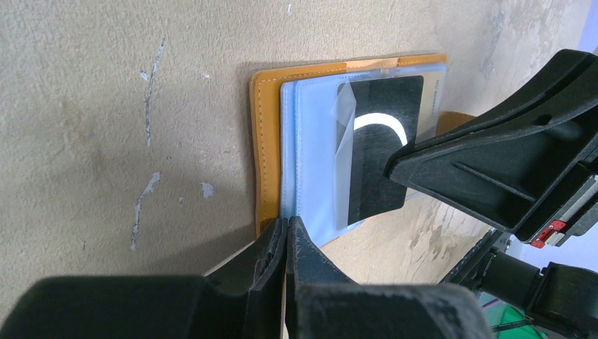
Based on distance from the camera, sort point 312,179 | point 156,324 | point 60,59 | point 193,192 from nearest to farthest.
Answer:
point 156,324 → point 60,59 → point 193,192 → point 312,179

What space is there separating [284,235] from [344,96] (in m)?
0.074

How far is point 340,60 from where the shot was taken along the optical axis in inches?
5.92

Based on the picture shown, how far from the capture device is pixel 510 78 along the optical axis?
0.317 m

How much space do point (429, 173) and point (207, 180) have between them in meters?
0.129

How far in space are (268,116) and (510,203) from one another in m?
0.155

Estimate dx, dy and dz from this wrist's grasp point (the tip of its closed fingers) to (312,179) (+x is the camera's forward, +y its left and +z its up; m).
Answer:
(0.001, -0.012, 0.022)

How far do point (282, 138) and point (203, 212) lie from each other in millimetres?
45

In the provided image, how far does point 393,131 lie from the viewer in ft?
0.593

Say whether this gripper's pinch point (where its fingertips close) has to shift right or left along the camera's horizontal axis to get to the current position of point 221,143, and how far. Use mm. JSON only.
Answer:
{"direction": "left", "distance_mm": 25}

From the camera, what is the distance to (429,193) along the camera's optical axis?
0.186 metres

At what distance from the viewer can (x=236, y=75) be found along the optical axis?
117 mm

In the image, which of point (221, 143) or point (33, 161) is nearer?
point (33, 161)

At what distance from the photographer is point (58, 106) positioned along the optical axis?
0.278 ft

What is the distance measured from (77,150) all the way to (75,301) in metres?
0.077

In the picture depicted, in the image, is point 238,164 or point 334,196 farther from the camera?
point 334,196

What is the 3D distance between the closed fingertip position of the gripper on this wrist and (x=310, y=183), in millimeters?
23

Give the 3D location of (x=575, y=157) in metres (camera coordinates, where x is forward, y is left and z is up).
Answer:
(0.153, -0.139, 0.008)

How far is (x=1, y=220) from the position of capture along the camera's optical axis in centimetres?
8.4

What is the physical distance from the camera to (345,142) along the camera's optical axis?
6.20 inches

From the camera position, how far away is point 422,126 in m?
0.203

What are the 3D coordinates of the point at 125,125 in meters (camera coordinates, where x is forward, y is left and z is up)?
(0.097, 0.058, 0.015)

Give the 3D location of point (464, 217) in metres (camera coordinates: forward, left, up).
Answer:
(0.351, -0.188, -0.052)

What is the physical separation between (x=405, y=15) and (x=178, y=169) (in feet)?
0.493

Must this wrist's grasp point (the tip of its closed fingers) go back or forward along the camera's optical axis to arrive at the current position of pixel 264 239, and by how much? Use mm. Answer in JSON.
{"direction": "back", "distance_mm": 40}

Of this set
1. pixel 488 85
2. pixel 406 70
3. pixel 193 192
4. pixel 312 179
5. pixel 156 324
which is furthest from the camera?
pixel 488 85

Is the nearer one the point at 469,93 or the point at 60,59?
the point at 60,59
